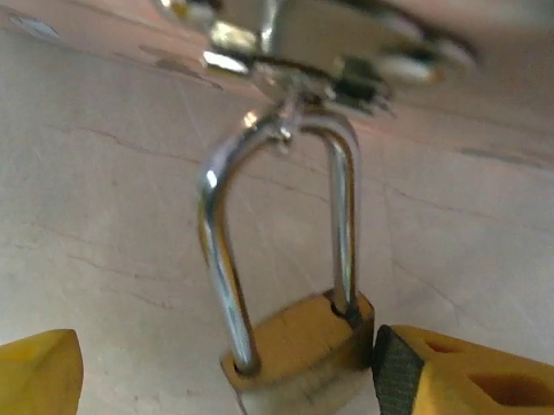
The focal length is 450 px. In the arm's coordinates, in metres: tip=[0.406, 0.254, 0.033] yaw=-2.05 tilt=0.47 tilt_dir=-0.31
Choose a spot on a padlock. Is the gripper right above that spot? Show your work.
Padlock: at (293, 368)
Spot straight below the gripper: (227, 353)
Error right in the image ~ 0.013 m
Error up in the image ~ 0.000 m
Image right, in the arm's axes = (cos(yaw), sin(yaw)) = (cos(-2.05), sin(-2.05)) = (-0.461, -0.887)
Image up, in the arm's axes = (-sin(yaw), cos(yaw)) = (0.887, -0.461)
Move = error right * image right + error up * image up = 0.013 * (-0.461, -0.887) + 0.000 * (0.887, -0.461) = (-0.006, -0.012) m
New position = tip + move = (0.406, 0.254) + (-0.006, -0.012) = (0.400, 0.242) m
Length of the move = sqrt((-0.006)**2 + (-0.012)**2) = 0.013 m
Lined up (within 0.02 m)? 0.013 < 0.02, so yes
